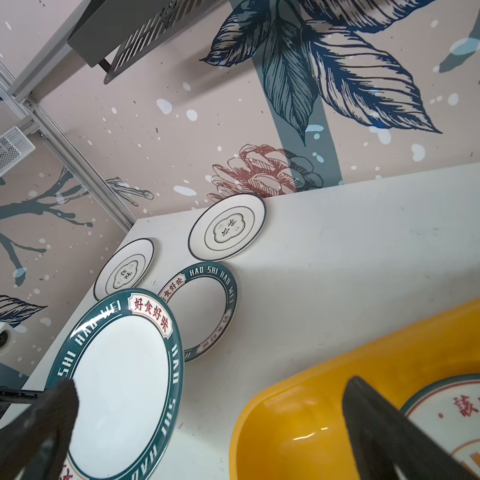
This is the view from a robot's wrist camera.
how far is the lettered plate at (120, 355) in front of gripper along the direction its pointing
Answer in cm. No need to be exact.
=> 14 cm.
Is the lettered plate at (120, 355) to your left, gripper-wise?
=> Yes.
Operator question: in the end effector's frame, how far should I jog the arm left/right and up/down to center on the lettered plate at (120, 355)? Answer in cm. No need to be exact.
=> Left: 10 cm, down: 15 cm.
